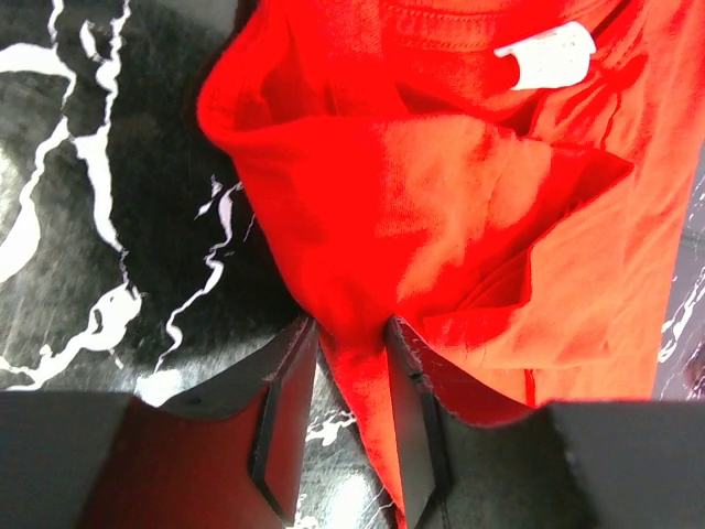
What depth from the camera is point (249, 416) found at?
73 millimetres

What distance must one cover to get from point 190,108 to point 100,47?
0.87 inches

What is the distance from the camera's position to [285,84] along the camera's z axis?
0.382 feet

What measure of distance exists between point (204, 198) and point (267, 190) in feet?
0.06

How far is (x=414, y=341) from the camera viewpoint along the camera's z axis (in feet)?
0.39

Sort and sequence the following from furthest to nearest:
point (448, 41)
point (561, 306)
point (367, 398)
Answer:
point (561, 306) → point (367, 398) → point (448, 41)

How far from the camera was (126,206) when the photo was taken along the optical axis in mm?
110

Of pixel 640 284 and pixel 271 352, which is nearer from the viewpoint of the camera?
pixel 271 352

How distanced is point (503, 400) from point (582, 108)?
14.7cm

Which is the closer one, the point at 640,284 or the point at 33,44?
the point at 33,44

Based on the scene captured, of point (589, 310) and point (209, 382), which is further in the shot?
point (589, 310)

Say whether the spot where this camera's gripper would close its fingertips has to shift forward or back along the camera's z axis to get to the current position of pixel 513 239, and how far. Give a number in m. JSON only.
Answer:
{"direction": "forward", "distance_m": 0.019}

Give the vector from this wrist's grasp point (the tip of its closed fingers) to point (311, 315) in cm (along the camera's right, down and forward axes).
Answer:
(-1.2, -0.4, -0.8)

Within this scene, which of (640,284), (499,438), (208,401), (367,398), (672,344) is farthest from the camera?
(672,344)

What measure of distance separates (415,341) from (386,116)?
63 mm

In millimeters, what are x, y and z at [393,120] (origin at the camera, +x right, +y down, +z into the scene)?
(11, -41, 119)

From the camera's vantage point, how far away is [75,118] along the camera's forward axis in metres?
0.10

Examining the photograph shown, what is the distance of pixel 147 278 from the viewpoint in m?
0.12

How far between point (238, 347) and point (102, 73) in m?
0.09

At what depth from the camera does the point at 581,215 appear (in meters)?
0.17

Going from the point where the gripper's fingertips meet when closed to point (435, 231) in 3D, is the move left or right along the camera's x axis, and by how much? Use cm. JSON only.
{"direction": "right", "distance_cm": 2.8}

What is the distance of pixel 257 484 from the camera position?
3.16 inches

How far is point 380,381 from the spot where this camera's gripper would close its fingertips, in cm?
2.5

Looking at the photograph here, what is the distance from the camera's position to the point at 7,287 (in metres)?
0.10

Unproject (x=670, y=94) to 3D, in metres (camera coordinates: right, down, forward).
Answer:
(0.152, -0.084, 0.204)

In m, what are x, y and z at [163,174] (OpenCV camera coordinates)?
(-0.050, -0.025, 0.112)

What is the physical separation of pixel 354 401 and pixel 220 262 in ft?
0.24
